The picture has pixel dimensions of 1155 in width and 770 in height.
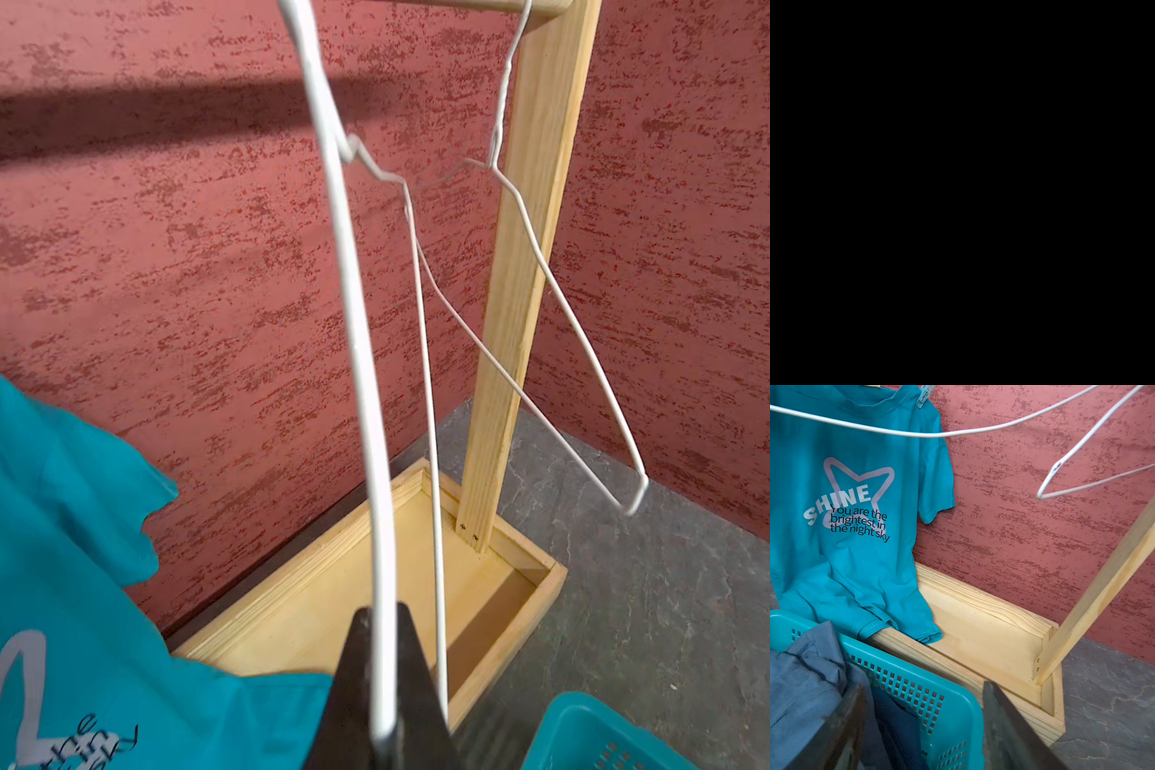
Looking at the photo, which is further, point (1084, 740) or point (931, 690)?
point (1084, 740)

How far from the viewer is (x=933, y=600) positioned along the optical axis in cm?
56.2

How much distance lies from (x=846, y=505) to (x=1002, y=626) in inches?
17.54

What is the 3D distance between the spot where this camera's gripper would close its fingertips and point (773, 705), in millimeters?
187

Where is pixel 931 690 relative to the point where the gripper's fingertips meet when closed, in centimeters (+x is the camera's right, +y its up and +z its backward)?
(-2.6, -9.6, -20.3)

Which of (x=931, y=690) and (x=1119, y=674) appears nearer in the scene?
(x=931, y=690)

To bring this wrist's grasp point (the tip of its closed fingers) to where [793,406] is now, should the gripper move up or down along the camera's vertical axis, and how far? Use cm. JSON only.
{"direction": "up", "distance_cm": 28.0}

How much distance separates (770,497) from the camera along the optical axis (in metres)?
0.299

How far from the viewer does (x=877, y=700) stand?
0.920ft

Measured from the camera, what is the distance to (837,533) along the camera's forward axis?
1.419 ft

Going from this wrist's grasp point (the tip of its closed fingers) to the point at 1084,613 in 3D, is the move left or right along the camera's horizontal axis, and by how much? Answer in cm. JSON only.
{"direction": "right", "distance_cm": 19.9}

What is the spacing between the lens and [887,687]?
0.304 meters

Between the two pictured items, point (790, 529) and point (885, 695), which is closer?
point (885, 695)

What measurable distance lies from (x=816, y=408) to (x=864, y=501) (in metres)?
0.167

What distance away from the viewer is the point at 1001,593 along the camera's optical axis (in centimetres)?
63.4

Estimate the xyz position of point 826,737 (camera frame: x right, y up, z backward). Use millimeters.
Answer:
(-41, -45, -59)

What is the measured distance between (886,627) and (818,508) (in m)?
0.254

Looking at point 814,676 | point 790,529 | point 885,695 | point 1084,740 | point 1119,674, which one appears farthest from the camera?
point 1119,674

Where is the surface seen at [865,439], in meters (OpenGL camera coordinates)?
(-0.174, 0.231, -0.358)

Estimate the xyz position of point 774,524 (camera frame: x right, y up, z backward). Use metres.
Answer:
(-0.331, 0.087, -0.324)

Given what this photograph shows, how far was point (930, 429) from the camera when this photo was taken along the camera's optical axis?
1.415 feet

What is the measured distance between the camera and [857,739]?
0.242 ft

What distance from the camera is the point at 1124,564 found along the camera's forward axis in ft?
1.065

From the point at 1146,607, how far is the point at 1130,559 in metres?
0.305

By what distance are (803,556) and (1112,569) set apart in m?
0.534

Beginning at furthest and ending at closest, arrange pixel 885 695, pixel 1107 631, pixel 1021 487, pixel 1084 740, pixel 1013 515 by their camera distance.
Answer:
pixel 1107 631
pixel 1013 515
pixel 1021 487
pixel 1084 740
pixel 885 695

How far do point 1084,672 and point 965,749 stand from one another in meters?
0.377
